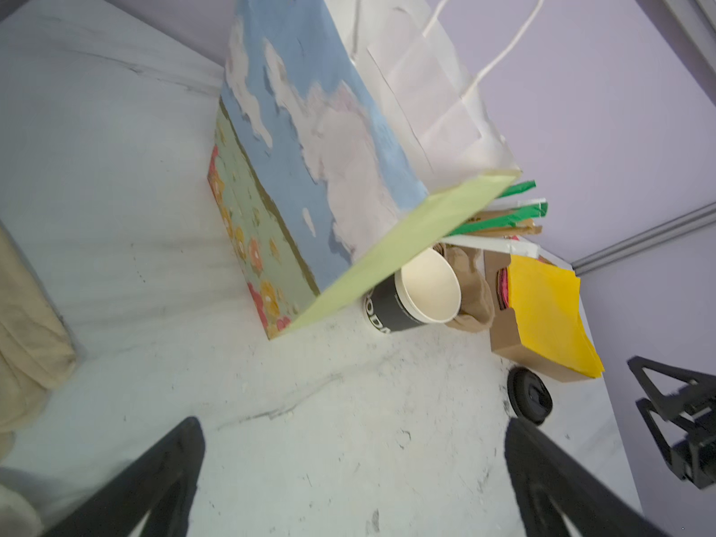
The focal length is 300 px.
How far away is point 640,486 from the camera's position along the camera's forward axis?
2.031 feet

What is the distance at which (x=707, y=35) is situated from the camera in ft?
1.247

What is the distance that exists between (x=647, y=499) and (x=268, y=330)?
2.675 ft

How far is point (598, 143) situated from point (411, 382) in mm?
525

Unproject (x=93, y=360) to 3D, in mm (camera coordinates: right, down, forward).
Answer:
(-229, 74, 263)

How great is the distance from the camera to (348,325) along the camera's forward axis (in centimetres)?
40.1

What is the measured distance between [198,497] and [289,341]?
0.496 feet

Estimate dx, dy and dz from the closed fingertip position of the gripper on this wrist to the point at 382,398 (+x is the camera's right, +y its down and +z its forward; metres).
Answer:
(0.031, 0.105, 0.291)

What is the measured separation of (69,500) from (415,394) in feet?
1.139

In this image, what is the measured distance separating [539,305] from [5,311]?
70.7cm

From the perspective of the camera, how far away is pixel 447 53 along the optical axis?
0.242 metres

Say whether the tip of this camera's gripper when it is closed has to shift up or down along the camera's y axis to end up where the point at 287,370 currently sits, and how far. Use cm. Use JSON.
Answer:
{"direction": "down", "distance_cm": 5.7}

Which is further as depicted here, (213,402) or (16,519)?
(213,402)

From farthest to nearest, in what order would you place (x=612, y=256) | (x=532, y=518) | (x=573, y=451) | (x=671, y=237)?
(x=612, y=256)
(x=671, y=237)
(x=573, y=451)
(x=532, y=518)

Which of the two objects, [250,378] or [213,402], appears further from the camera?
[250,378]

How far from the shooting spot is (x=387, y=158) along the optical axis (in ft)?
0.490

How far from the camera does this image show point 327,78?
17.0 cm

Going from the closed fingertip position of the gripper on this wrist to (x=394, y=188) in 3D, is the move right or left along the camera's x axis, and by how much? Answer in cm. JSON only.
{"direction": "right", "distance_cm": 1.9}

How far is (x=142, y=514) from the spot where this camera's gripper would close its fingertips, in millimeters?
55

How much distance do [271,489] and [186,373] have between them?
132mm

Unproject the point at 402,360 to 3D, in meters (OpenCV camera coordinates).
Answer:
(0.061, 0.120, 0.423)

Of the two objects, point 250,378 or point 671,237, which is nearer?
point 250,378

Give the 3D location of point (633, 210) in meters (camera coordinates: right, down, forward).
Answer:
(0.613, -0.120, 0.669)

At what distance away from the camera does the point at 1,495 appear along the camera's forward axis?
0.672ft

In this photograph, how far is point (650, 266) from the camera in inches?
28.15

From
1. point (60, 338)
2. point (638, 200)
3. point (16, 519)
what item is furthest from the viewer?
point (638, 200)

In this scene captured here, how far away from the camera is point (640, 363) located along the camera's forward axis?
1.245ft
